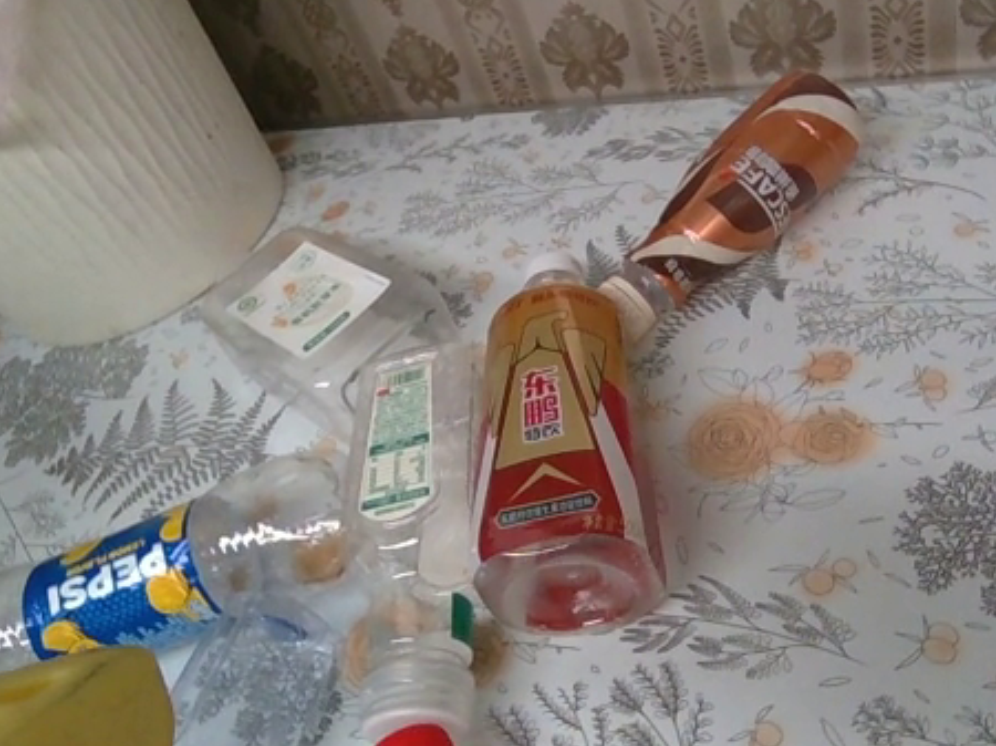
**If some code reports x(the blue-labelled bottle @ column 266, row 530) > x(the red-labelled bottle @ column 567, row 527) for this photo, which way across the image, left or right, does its x-axis run?**
left

**If the blue-labelled bottle @ column 266, row 530 is going to bump into the red-labelled bottle @ column 567, row 527 by moving sideways, it has to move which way in the picture, right or left?**
right

